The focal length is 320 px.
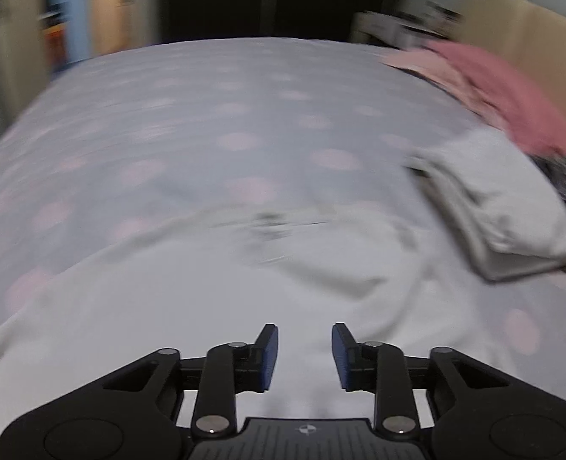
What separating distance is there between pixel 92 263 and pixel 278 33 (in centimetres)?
215.8

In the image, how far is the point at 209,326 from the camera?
1.006ft

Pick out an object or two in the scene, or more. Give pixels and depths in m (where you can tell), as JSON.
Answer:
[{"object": "beige headboard", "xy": [560, 56]}, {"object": "wide bed", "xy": [228, 112], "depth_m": 0.642}]

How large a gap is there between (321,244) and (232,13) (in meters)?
2.10

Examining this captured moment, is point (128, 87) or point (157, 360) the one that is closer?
point (157, 360)

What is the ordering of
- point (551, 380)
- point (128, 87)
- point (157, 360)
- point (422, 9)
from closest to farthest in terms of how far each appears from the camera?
point (157, 360) → point (551, 380) → point (128, 87) → point (422, 9)

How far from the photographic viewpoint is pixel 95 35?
237.7cm

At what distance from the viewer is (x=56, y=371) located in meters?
0.25

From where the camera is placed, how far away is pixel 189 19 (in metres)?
1.75

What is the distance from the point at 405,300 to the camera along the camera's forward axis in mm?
348

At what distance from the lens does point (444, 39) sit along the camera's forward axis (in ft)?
4.58

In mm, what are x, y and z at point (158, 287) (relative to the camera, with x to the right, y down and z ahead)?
(-142, 63, 334)

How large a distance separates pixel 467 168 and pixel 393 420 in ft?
1.54

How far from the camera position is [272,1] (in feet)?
5.76

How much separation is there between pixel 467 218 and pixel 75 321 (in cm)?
53.0

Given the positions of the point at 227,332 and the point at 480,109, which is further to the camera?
the point at 480,109

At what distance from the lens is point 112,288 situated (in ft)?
1.07

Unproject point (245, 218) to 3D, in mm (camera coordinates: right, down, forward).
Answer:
(-50, -15, 418)
